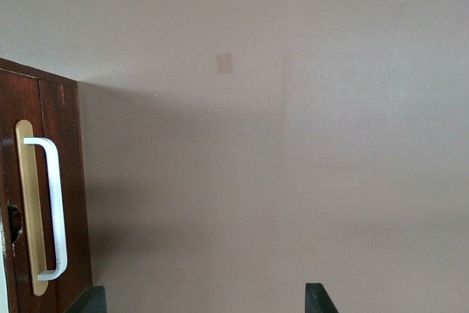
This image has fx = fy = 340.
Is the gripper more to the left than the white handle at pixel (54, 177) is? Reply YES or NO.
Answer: NO
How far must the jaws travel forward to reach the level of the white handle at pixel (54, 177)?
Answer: Around 9.1 inches to go.
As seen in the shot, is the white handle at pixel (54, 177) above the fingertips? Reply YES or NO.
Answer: YES.
